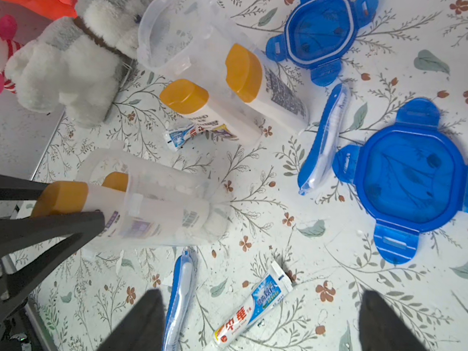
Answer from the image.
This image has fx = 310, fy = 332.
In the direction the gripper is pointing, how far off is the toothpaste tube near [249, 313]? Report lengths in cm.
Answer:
approximately 12.9 cm
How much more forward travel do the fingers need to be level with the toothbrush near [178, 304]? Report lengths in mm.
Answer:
approximately 163 mm
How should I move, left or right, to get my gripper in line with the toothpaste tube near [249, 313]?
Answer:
left
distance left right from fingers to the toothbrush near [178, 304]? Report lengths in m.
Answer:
left: 0.092 m
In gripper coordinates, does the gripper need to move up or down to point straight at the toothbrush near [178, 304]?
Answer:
down
